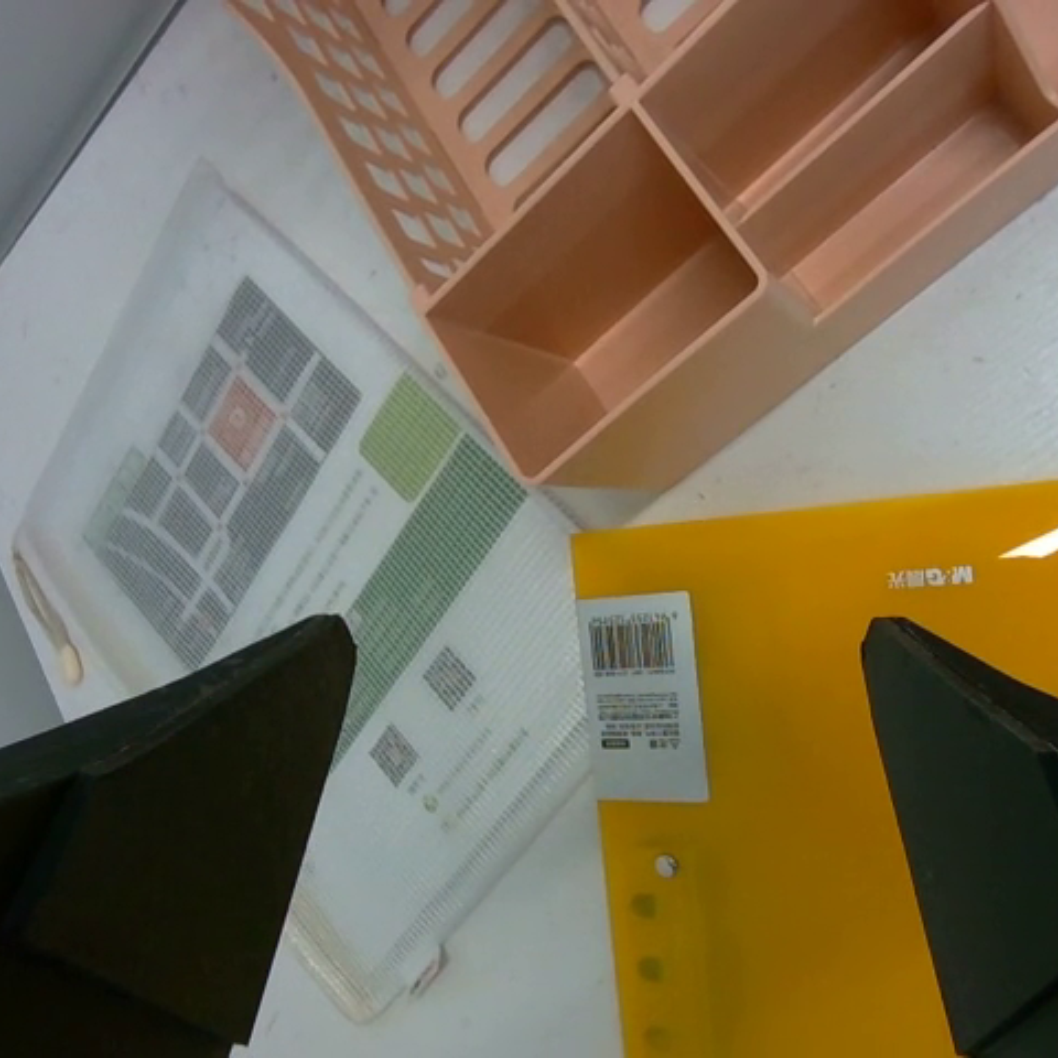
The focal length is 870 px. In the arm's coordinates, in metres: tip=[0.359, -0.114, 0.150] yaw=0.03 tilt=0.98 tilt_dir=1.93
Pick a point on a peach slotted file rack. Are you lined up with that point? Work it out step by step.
Peach slotted file rack: at (649, 208)
Where the gripper would land if it went straight down: (810, 598)
Offset right in the picture ≈ -0.039 m
Offset up in the picture ≈ 0.117 m
Picture right, in the arm's axes = (cos(yaw), sin(yaw)) = (cos(0.03), sin(0.03)) = (1.000, 0.030)
Picture up, in the arm's axes = (-sin(yaw), cos(yaw)) = (-0.030, 1.000)
Move = offset right × picture right + offset up × picture up = -0.039 × (1.000, 0.030) + 0.117 × (-0.030, 1.000) = (-0.043, 0.116) m
Target = tip + move = (0.359, -0.114) + (-0.043, 0.116) = (0.316, 0.002) m
Distance to move = √((-0.043)² + 0.116²) = 0.124 m
Lined up (within 0.02 m)? 0.124 ≥ 0.02, so no
